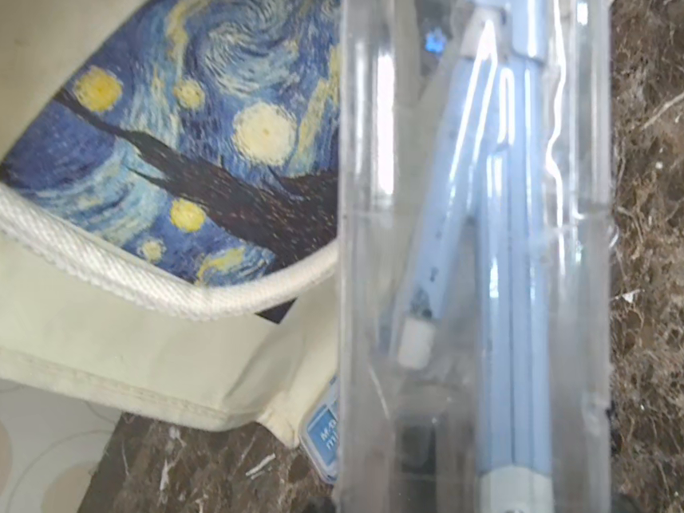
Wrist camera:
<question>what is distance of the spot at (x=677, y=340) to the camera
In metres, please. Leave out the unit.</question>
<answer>0.226</answer>
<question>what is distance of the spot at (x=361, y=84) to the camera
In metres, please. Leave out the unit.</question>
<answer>0.095</answer>
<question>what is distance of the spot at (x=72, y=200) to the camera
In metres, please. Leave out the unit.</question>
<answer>0.251</answer>
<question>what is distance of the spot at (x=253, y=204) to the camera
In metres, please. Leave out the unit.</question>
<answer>0.283</answer>
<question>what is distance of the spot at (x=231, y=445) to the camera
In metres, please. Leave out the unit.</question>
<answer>0.411</answer>
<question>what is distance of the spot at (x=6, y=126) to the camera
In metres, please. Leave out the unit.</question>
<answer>0.230</answer>
